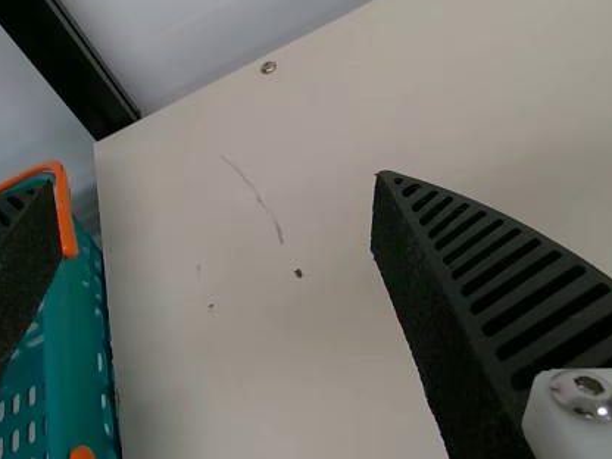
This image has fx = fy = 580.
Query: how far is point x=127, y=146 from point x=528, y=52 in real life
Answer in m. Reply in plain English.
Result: 0.313 m or so.
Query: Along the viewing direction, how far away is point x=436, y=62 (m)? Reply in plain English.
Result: Around 0.413 m.
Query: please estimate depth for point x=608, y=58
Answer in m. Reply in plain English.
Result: Roughly 0.371 m from the viewpoint.
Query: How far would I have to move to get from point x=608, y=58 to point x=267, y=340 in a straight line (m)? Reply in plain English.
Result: My estimate is 0.276 m.
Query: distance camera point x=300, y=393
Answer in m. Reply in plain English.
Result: Maybe 0.305 m.
